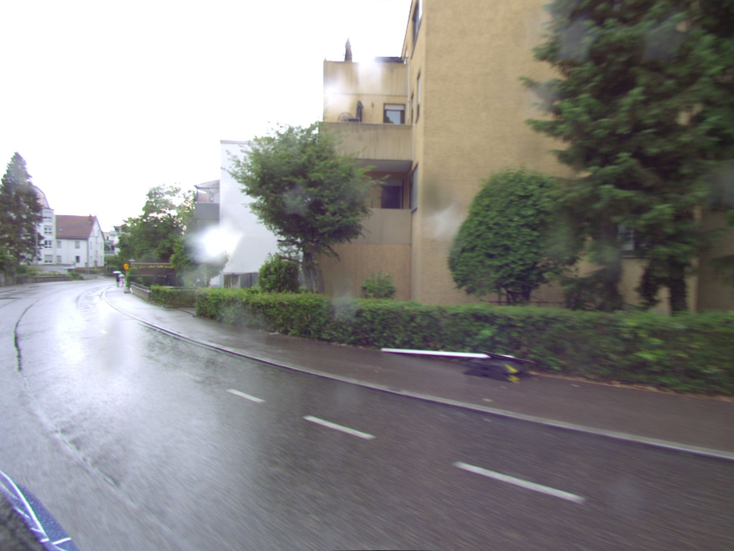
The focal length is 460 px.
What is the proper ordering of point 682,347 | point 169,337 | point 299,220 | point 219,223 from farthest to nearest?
point 219,223
point 169,337
point 299,220
point 682,347

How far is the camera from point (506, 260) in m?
9.40

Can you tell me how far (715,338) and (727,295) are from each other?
3621 mm

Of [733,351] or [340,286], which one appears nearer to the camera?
[733,351]

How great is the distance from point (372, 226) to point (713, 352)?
11.2 meters

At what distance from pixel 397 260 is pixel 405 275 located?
0.57 meters

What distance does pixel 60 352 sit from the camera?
10323 millimetres

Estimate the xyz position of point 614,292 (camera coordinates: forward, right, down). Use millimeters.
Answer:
(7264, 4014, 267)

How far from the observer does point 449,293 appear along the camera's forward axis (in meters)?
13.0

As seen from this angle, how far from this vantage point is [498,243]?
9.55 metres

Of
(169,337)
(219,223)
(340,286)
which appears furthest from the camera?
(219,223)

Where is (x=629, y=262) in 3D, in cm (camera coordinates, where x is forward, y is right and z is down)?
(1027, 604, -29)

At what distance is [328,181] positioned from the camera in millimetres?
11453

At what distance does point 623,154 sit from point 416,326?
4.30 m

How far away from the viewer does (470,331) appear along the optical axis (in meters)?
7.73

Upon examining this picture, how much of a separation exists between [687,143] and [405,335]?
5345 millimetres

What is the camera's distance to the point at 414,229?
1445 centimetres

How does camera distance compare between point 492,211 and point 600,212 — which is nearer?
point 600,212

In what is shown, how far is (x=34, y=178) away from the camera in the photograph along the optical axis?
64.7 m

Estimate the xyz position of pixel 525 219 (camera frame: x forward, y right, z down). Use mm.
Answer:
(9458, 3340, -1140)

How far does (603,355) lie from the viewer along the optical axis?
20.5ft

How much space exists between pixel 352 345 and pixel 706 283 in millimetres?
6901
